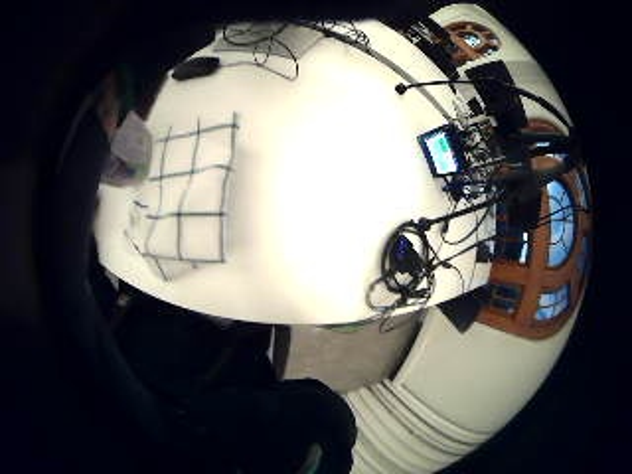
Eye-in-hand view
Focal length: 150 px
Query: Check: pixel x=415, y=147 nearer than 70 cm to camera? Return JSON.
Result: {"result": true}
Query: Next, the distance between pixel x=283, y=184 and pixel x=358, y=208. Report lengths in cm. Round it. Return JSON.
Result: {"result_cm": 14}
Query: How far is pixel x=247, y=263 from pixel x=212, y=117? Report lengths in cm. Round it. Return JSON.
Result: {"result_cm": 25}
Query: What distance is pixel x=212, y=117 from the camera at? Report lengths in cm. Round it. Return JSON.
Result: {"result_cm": 17}
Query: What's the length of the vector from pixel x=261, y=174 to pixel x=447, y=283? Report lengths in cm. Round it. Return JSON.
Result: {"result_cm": 65}
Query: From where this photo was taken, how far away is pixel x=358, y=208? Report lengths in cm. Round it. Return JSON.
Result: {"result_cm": 27}
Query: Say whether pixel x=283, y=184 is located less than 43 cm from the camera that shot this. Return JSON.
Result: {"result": true}
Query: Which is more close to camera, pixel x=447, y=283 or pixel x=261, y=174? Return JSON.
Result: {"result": "pixel x=261, y=174"}
